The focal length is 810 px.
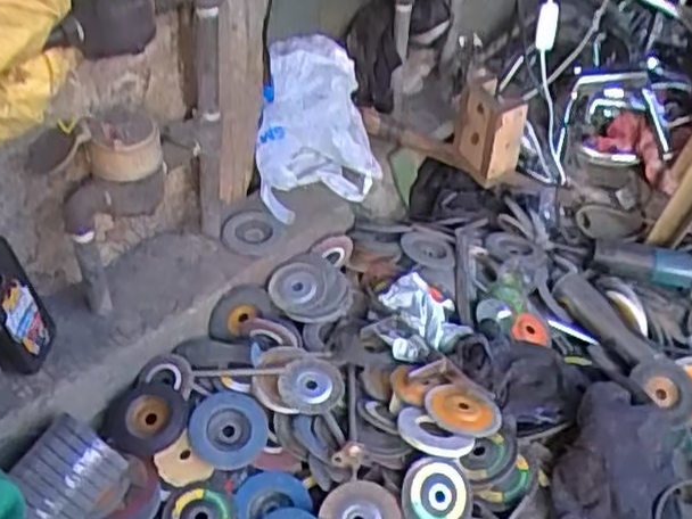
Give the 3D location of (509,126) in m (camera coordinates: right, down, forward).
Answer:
(0.244, -0.198, 1.210)

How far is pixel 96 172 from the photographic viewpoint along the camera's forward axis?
37.07 inches

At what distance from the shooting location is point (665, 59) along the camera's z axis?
208.4 cm

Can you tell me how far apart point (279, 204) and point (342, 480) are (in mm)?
448

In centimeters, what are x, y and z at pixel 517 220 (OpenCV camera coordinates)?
(29.6, -6.8, 140.3)

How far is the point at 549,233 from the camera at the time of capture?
4.704 feet

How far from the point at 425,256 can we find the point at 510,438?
1.083ft

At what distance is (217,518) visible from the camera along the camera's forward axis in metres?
0.99

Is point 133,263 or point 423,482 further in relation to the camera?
point 133,263

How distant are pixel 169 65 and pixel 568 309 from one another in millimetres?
720

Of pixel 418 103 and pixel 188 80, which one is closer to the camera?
pixel 188 80

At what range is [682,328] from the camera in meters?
1.37

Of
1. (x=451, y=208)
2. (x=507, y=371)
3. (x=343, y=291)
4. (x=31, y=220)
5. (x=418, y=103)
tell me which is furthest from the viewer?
(x=418, y=103)

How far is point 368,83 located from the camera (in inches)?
59.02

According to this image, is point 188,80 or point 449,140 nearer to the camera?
point 188,80

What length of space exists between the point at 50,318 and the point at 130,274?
0.414 feet

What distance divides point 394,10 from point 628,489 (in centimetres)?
87.4

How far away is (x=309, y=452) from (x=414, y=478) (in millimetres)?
138

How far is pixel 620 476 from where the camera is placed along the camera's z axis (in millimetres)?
961

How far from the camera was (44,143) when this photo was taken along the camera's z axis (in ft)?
3.06

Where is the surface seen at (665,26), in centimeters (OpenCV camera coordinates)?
(76.5, -55.8, 194.7)

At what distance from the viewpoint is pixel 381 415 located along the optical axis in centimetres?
105.5

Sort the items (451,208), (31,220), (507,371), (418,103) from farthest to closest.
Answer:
(418,103), (451,208), (507,371), (31,220)
